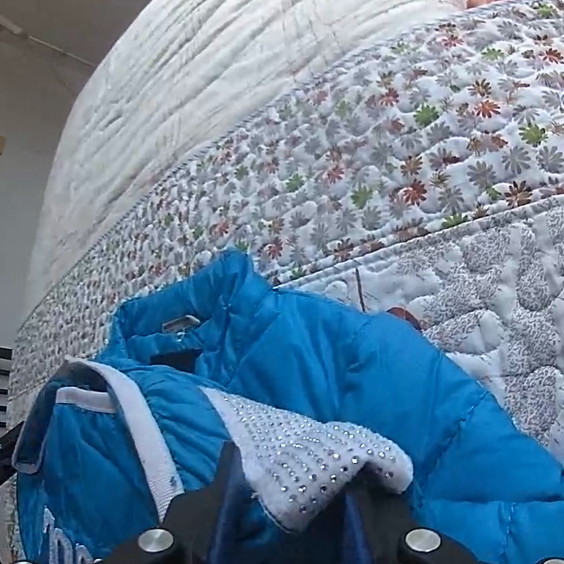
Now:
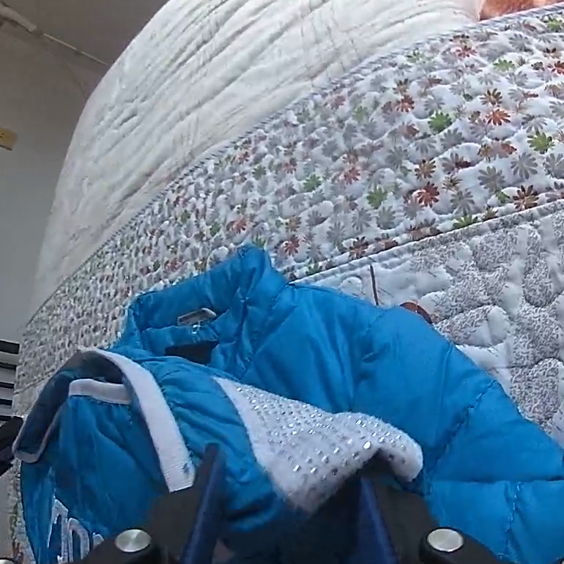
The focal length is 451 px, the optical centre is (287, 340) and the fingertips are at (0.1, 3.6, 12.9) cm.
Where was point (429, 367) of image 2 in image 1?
[418, 376]
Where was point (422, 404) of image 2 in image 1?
[411, 417]
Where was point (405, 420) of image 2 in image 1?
[393, 432]
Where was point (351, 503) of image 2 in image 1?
[338, 517]
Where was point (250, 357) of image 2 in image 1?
[234, 366]
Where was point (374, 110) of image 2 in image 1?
[358, 104]
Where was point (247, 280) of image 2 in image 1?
[230, 286]
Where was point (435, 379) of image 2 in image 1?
[424, 389]
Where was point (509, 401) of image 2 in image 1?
[503, 413]
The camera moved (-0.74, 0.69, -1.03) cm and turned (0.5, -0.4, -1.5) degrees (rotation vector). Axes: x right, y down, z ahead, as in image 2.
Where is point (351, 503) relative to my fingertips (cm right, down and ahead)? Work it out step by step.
Same point in image 1: (338, 517)
Lens distortion: too large to triangulate
Depth by eye ≈ 12.1 cm
Right of the camera ≈ 1.8 cm
Down from the camera ≈ 4.6 cm
Offset = (right, down, depth) − fingertips = (1.8, 4.6, 12.1) − (0.1, 3.6, 12.9) = (1.7, 1.0, -0.8) cm
Would closing now pinch that exact spot? yes
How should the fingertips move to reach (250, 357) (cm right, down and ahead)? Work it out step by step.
Same point in image 1: (234, 366)
Lens distortion: small
Corrected for the turn = (234, 366) rotated by (-0.5, 0.4, 1.5) degrees = (236, 369)
Parallax in x = 236 − 250 = -14 px
Pixels from centre = 236 − 287 = -51 px
Depth = (focal length × move right − pixels from centre × move ahead) ÷ parallax = (451 × (-0.74) − (-51) × (-1.03)) ÷ (-14) = (-333.74 − 52.53) ÷ (-14) = -386.27 ÷ (-14) = 27.6 cm
Right of the camera = (x − centre x) × depth ÷ focal length = (250 − 287) × 27.6 ÷ 451 = -2.3 cm
Down from the camera = (y − centre y) × depth ÷ focal length = (357 − 340) × 27.6 ÷ 451 = 1.0 cm
Offset = (right, down, depth) − fingertips = (-2.3, 1.0, 27.6) − (0.1, 3.6, 12.9) = (-2.4, -2.6, 14.7) cm
Would closing now pinch that exact spot? no
